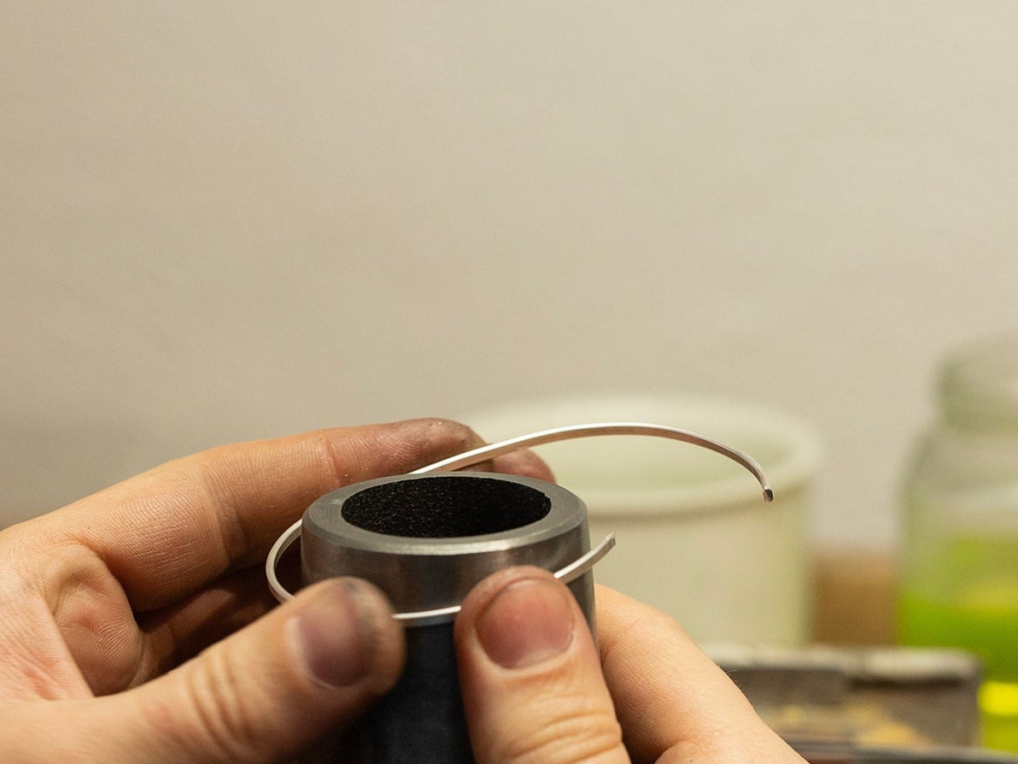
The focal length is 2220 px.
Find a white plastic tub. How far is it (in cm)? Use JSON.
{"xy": [690, 509], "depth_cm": 57.4}
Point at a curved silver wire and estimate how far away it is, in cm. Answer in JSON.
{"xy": [505, 449], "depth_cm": 42.5}
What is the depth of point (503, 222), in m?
0.783
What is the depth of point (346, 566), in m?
0.366
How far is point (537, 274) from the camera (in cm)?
79.0
